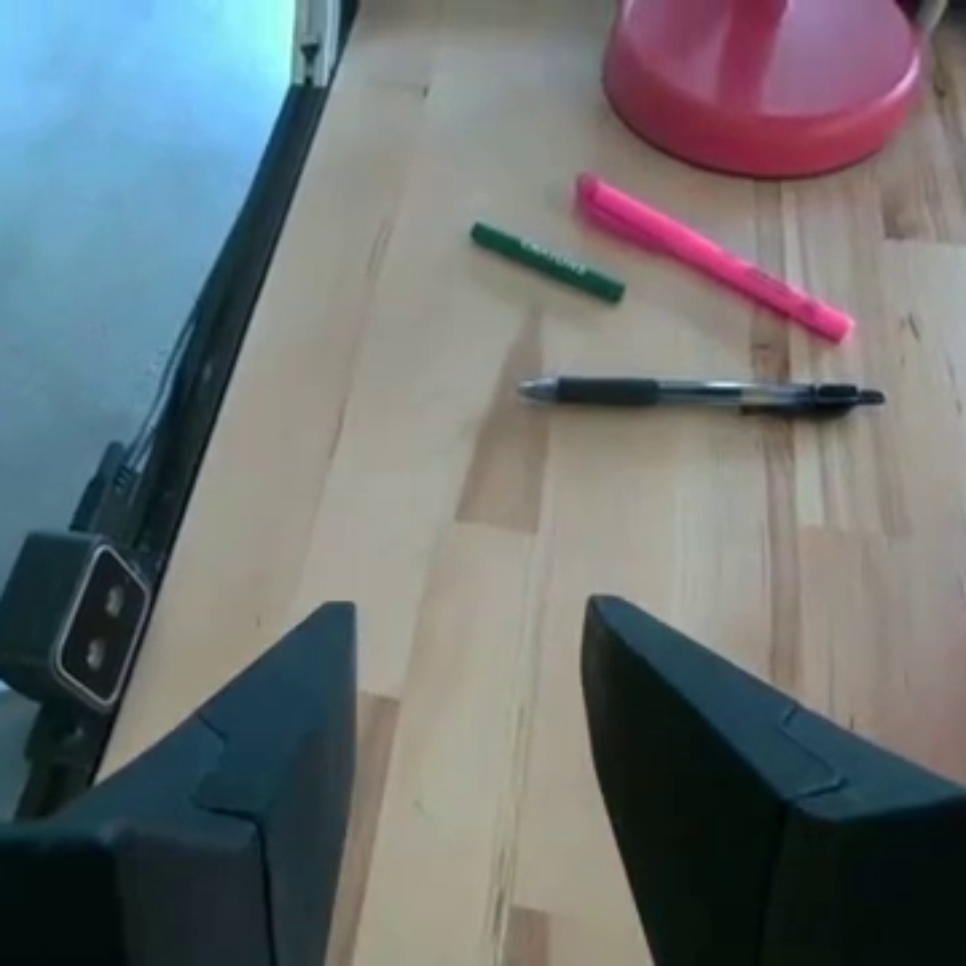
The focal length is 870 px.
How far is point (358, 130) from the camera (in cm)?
43.1
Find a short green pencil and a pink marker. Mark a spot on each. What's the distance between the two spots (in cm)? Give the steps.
Short green pencil: at (524, 253), depth ≈ 38.2 cm
Pink marker: at (650, 229), depth ≈ 38.2 cm
Gap across the image ≈ 5.7 cm
Depth gap = 38.2 − 38.2 = 0.0 cm
Straight-line distance = √(gap across the image² + depth gap²) = √(5.7² + 0.0²) = 5.7 cm
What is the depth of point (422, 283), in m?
0.38
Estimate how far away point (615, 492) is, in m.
0.33
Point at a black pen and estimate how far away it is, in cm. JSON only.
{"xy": [591, 390], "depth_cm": 34.1}
